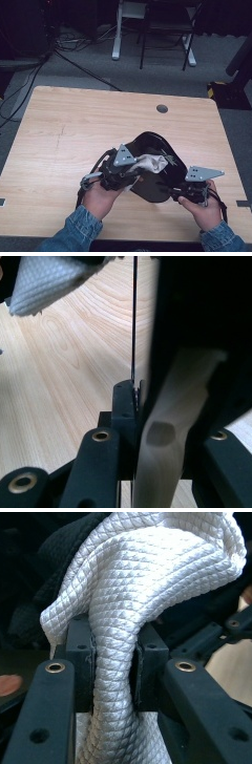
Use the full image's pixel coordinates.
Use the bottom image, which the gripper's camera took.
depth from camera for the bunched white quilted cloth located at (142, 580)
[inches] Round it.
4 in
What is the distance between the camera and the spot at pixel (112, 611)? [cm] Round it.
9 cm
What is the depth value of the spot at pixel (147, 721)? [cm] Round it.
9 cm
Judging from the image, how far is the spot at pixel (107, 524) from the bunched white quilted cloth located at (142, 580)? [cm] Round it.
3 cm
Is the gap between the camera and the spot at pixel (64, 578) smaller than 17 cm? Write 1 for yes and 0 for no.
1
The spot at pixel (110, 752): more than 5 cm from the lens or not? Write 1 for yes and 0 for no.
1
